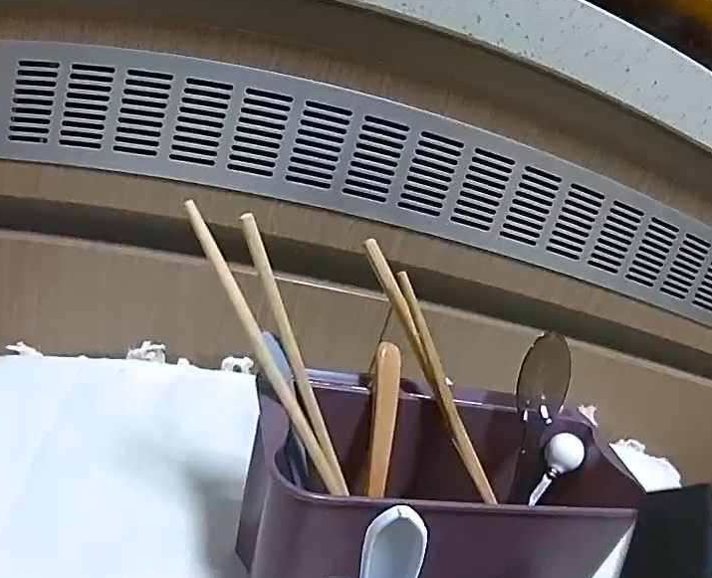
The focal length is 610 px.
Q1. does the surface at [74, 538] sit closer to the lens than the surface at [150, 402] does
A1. Yes.

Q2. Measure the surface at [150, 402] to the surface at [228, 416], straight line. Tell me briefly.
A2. I'd say 0.054 metres.

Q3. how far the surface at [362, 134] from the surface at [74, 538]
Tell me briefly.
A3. It comes to 0.289 metres.

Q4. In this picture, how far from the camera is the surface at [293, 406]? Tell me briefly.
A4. It's about 0.255 metres away.

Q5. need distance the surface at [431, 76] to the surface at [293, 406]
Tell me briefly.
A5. Approximately 0.233 metres.

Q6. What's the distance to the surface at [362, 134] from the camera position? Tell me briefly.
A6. About 0.382 metres.

